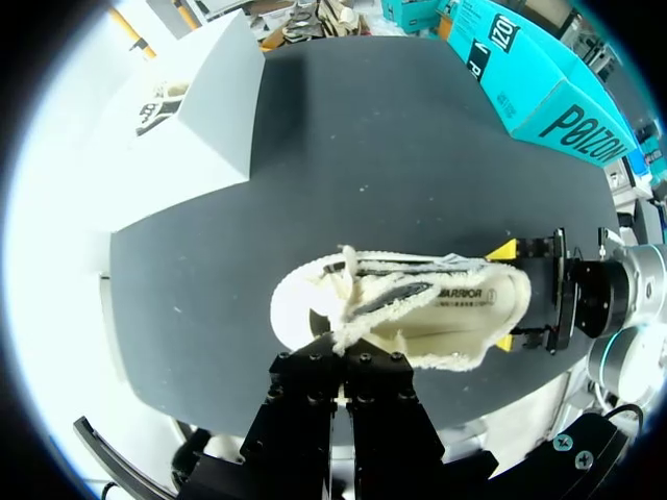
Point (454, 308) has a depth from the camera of 19.2cm.
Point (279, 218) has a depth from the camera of 24.4cm.
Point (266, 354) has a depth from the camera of 23.1cm.
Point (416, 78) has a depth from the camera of 24.8cm.
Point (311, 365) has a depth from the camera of 8.0cm.
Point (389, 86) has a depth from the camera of 25.0cm.
